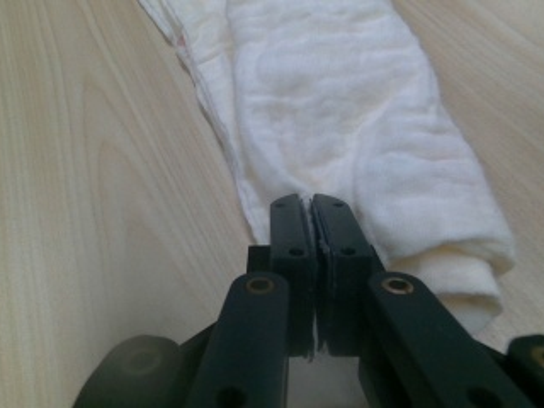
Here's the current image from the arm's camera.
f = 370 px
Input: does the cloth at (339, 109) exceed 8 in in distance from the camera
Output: no
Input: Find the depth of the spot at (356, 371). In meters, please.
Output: roughly 0.099 m
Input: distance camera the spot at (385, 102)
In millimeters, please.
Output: roughly 106 mm
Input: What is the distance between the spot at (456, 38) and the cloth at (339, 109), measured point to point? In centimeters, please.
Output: roughly 6.9 cm
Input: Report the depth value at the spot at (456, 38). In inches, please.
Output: roughly 5.5 in
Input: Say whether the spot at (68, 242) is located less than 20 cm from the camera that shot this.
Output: yes
